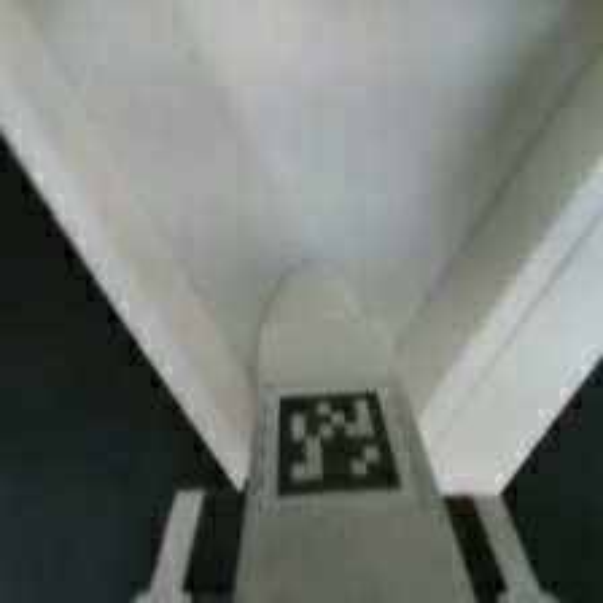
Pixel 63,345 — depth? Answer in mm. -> 134 millimeters, roughly.
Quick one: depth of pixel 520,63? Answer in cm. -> The depth is 13 centimeters.
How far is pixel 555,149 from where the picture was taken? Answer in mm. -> 125 millimeters, roughly.
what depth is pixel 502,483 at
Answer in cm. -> I'd estimate 12 centimeters.
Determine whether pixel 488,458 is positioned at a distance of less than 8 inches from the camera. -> Yep.
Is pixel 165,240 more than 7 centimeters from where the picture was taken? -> Yep.
